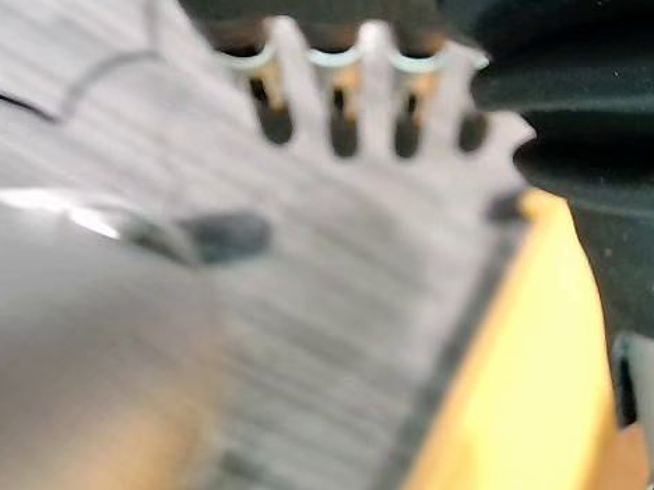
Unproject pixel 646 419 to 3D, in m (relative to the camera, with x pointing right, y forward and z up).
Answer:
(0.068, 0.086, -0.037)

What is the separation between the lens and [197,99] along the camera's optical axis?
1.906 feet

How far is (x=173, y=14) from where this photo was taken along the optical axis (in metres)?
0.58

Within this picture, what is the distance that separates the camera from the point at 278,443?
0.58 metres

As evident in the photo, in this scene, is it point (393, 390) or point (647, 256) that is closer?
point (647, 256)

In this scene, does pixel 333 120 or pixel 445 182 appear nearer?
pixel 333 120

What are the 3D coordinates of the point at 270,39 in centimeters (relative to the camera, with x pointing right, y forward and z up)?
(-1.7, 12.9, 6.3)

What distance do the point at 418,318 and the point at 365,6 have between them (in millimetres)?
575

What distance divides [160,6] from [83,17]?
0.10m

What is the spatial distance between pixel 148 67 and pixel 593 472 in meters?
0.72

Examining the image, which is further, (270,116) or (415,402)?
(415,402)

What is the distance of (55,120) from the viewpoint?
543mm

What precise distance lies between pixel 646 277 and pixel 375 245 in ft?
1.83

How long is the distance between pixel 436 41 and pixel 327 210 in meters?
0.50

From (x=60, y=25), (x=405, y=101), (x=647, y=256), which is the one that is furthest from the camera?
(x=60, y=25)

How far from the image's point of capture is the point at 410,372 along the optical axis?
24.52 inches

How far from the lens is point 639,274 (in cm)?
7.1

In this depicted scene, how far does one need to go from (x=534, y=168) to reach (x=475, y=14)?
0.099 feet

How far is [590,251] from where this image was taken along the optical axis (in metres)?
0.08

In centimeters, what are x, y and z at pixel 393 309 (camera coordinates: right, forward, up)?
(10.1, 62.6, -9.6)

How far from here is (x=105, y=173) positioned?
0.55 m

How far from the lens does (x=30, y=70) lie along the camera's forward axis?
1.771ft

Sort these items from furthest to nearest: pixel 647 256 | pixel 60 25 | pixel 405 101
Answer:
pixel 60 25 → pixel 405 101 → pixel 647 256
